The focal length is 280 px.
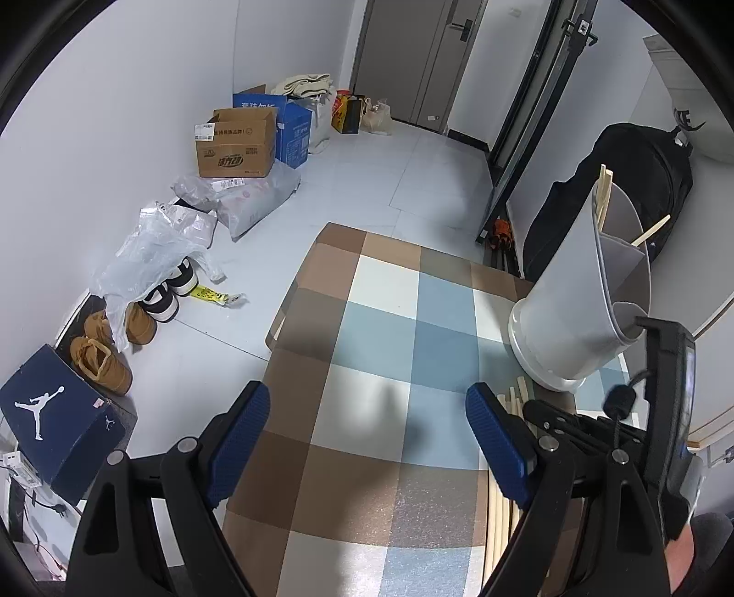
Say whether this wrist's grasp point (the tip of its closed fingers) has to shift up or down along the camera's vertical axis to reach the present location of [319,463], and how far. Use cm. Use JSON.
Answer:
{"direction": "down", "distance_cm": 6.2}

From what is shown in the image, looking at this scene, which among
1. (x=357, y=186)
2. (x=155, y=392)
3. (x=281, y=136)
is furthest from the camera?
(x=357, y=186)

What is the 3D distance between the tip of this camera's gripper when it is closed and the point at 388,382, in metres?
0.083

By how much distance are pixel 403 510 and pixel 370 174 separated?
1343mm

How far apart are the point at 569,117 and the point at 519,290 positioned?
982mm

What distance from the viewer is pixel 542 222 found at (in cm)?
53.2

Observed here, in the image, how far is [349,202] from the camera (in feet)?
3.467

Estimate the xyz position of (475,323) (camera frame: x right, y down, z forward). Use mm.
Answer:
(107, 9, 262)

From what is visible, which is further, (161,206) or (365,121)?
(365,121)

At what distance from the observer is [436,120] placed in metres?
1.866

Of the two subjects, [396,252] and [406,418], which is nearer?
[406,418]

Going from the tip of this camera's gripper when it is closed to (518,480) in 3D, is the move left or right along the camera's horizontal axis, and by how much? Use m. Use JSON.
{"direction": "right", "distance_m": 0.044}

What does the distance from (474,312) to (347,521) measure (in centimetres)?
21.8

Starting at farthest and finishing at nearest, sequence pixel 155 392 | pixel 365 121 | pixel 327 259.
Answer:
pixel 365 121, pixel 155 392, pixel 327 259

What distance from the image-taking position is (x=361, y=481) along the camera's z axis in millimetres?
162

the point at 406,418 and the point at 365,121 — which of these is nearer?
the point at 406,418

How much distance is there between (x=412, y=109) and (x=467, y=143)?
53.0 centimetres

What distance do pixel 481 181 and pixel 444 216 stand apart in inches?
25.49

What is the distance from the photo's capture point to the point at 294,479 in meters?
0.154

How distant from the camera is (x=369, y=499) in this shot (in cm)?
15.5

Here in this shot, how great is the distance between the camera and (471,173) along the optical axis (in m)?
1.528

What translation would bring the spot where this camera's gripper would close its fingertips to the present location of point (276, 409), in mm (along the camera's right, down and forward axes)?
(-61, 30, 48)

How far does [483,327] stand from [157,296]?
2.301 feet

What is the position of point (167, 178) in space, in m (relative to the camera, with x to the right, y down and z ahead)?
(-0.664, -0.450, 0.690)

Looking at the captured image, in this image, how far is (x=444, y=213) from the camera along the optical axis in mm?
1149

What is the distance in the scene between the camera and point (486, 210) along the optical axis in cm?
125.7

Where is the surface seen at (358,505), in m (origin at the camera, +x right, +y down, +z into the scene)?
(-0.005, 0.123, 0.151)
